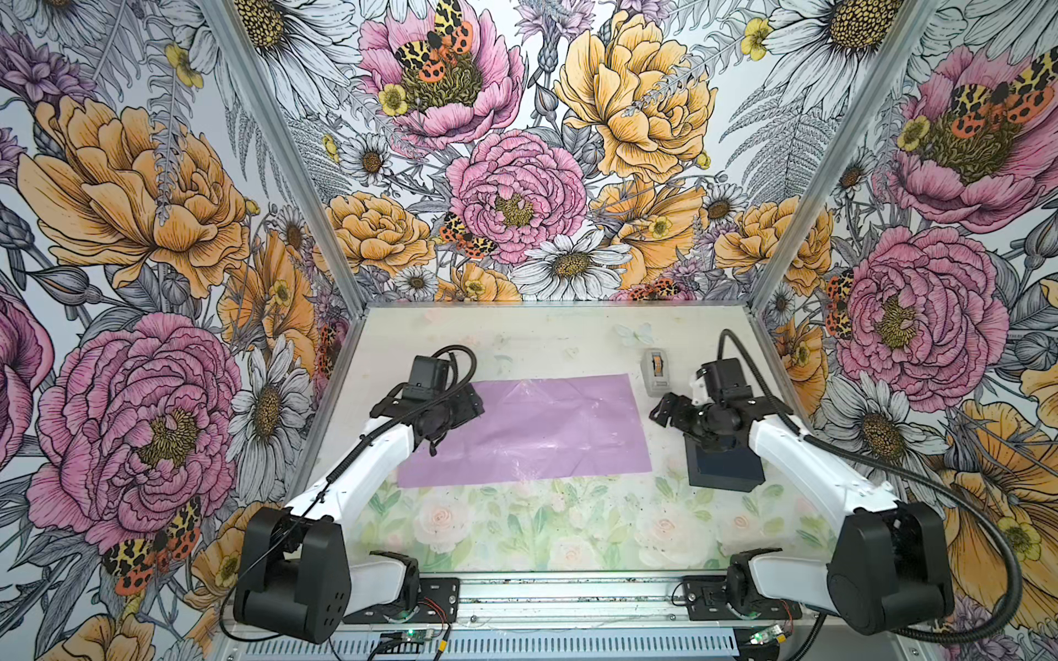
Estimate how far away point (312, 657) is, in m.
0.70
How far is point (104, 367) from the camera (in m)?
0.55
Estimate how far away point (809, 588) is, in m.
0.53
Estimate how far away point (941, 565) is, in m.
0.42
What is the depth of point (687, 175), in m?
0.99
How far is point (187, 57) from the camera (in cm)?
68.2
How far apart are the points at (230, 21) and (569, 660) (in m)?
1.25
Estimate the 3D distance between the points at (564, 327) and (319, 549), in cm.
88.2
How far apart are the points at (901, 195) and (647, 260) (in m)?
0.54
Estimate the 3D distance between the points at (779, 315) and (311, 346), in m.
1.26
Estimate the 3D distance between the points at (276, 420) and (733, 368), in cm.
92.1
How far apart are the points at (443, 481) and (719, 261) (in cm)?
93.3
